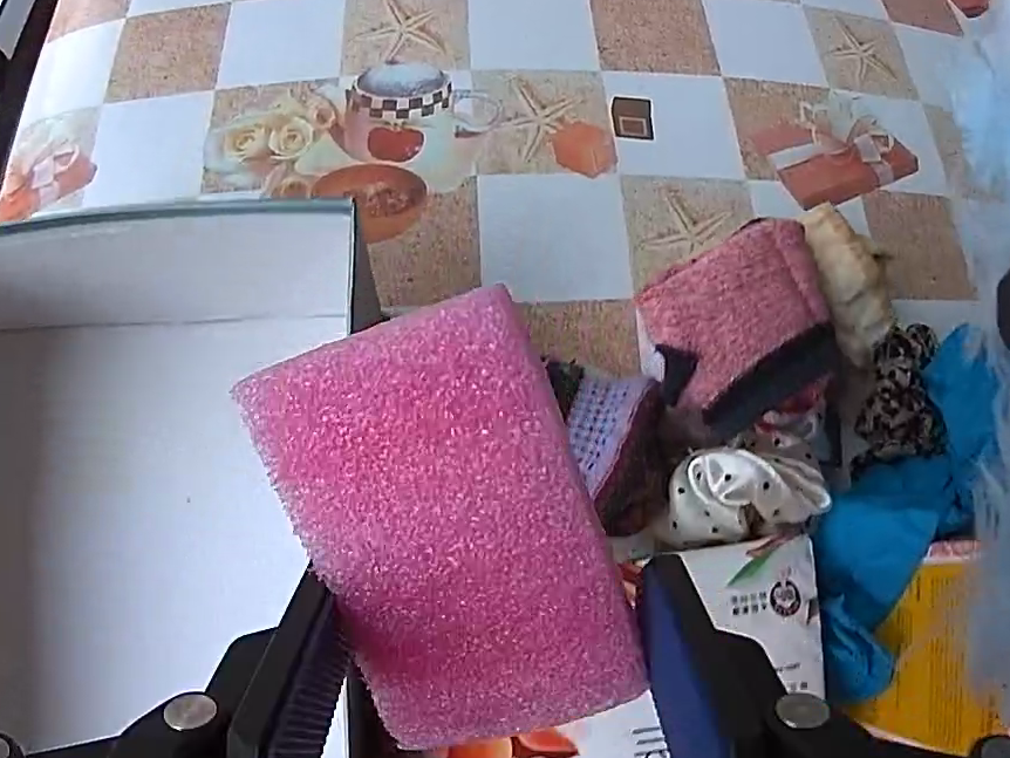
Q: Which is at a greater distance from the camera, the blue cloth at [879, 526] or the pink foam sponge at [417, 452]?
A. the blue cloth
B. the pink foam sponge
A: A
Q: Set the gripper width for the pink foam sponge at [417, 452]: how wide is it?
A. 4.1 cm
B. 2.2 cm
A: A
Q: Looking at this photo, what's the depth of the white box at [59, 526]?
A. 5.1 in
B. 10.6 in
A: B
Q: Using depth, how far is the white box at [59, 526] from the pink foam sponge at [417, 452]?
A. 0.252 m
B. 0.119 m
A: A
